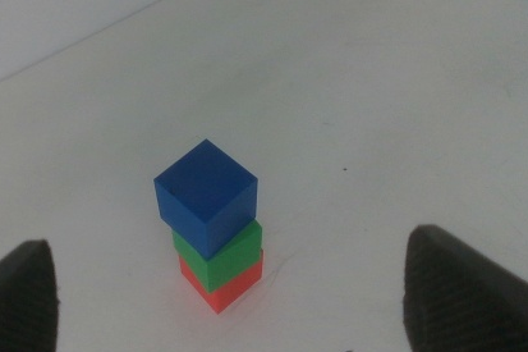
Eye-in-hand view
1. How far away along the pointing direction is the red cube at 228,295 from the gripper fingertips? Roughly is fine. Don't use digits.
Eleven inches.
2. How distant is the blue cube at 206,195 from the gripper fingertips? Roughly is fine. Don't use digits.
Ten inches.
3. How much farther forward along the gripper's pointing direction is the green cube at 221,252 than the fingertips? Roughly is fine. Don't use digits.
Ten inches.
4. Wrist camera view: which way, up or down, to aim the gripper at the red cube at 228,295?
Down.
